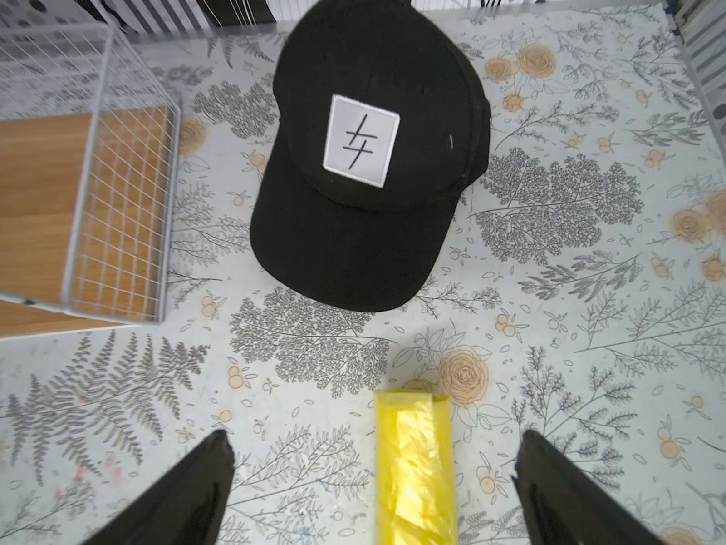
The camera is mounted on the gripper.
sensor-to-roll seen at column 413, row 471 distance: 0.178 meters
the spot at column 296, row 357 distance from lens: 0.244 meters
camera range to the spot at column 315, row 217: 0.246 meters
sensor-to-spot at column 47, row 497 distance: 0.230 meters
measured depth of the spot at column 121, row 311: 0.241 meters
